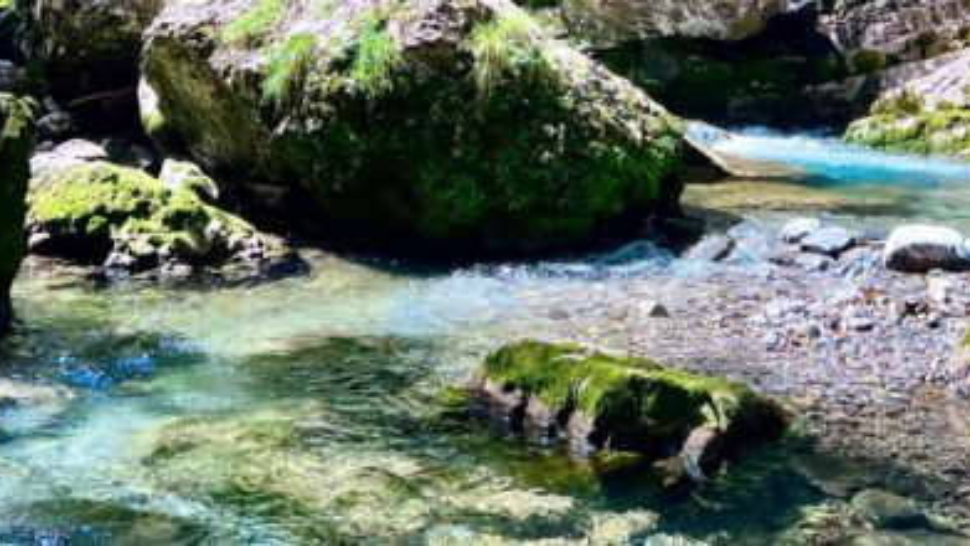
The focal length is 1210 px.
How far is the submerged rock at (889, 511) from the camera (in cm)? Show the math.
Endpoints: (849, 502), (929, 522)
Actual size ~ 39.9 cm
Apparent size = sqrt((929 - 849)**2 + (522 - 502)**2) = 82 px
Distance = focal length * actual size / apparent size = 1210 * 39.9 / 82 = 588.8 cm
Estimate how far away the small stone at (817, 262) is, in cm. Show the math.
Endpoints: (794, 262), (835, 262)
Actual size ~ 38.1 cm
Apparent size = 835 - 794 = 41 px
Distance = focal length * actual size / apparent size = 1210 * 38.1 / 41 = 1124.4 cm
